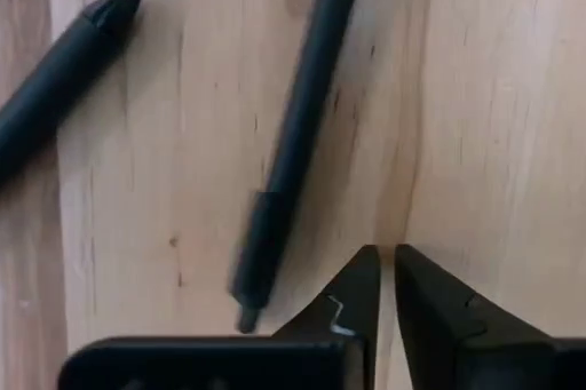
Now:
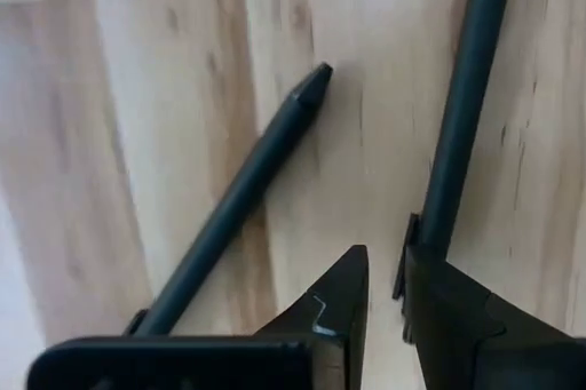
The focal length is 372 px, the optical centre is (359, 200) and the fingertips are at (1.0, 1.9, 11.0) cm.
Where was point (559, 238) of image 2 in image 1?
[392, 219]
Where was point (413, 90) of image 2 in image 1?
[243, 38]
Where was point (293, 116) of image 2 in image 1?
[91, 35]
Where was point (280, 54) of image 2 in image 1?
out of view
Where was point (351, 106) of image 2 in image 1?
[170, 40]
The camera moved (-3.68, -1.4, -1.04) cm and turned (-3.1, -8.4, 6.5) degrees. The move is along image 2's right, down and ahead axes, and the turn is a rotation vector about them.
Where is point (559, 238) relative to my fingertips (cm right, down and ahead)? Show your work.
In image 1: (392, 219)
Lens distortion: small
Corrected for the turn = (392, 219) rotated by (3.1, 8.4, -6.5) degrees = (449, 192)
Disparity in x = 449 - 559 = -110 px
Pixels from centre = 449 - 359 = 90 px
Depth = (focal length · move right - pixels from centre · move ahead) / disparity = (372 · (-3.68) - 90 · (-1.04)) / (-110) = (-1368.96 - (-93.6)) / (-110) = -1275.36 / (-110) = 11.6 cm
Right of the camera = (x - centre x) · depth / focal length = (559 - 359) · 11.6 / 372 = 6.2 cm
Down from the camera = (y - centre y) · depth / focal length = (238 - 200) · 11.6 / 372 = 1.2 cm
Offset = (right, down, depth) - fingertips = (6.2, 1.2, 11.6) - (1.0, 1.9, 11.0) = (5.2, -0.7, 0.6) cm
Between the fingers? no
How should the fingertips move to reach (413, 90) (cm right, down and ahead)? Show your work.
In image 1: (243, 38)
Lens distortion: small
Corrected for the turn = (243, 38) rotated by (3.1, 8.4, -6.5) degrees = (280, 31)
Disparity in x = 280 - 413 = -133 px
Pixels from centre = 280 - 359 = -79 px
Depth = (focal length · move right - pixels from centre · move ahead) / disparity = (372 · (-3.68) - (-79) · (-1.04)) / (-133) = (-1368.96 - 82.16) / (-133) = -1451.12 / (-133) = 10.9 cm
Right of the camera = (x - centre x) · depth / focal length = (413 - 359) · 10.9 / 372 = 1.6 cm
Down from the camera = (y - centre y) · depth / focal length = (90 - 200) · 10.9 / 372 = -3.2 cm
Offset = (right, down, depth) - fingertips = (1.6, -3.2, 10.9) - (1.0, 1.9, 11.0) = (0.6, -5.1, -0.1) cm
Between the fingers? no
